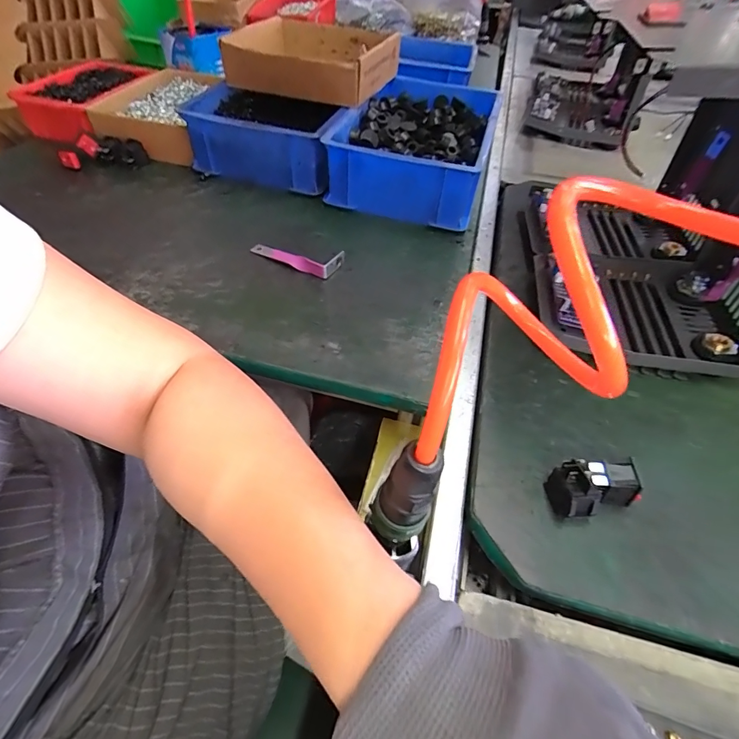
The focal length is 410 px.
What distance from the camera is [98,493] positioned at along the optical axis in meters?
0.320

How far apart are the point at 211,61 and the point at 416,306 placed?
0.620m

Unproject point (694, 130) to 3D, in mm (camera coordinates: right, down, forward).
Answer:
(378, -279, 481)

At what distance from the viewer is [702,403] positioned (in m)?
0.370

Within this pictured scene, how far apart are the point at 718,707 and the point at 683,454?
0.167m

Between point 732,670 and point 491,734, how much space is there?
0.772 ft

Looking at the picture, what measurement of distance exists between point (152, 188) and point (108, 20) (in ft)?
2.110

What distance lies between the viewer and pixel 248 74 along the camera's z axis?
58.1 centimetres

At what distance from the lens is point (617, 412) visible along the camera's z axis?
0.359m

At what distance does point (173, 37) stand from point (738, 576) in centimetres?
98.6

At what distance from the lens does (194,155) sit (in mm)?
576

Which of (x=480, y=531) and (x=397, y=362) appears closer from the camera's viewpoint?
(x=480, y=531)

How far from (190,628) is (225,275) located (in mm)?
344

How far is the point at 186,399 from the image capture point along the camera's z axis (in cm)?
22.0

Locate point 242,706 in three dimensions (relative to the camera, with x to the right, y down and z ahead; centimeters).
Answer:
(-11.5, 30.6, 37.4)

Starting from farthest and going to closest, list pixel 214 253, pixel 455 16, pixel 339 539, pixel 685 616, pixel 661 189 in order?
pixel 455 16 > pixel 661 189 > pixel 214 253 > pixel 685 616 > pixel 339 539

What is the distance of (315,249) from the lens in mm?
488

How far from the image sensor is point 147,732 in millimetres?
315

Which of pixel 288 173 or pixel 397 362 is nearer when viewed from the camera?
pixel 397 362

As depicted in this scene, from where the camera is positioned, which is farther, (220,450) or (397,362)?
(397,362)

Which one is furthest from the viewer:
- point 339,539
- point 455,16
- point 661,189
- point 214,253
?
point 455,16

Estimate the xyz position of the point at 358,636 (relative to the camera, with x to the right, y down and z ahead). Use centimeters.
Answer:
(-0.4, 9.5, 14.6)

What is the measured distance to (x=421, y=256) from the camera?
506mm
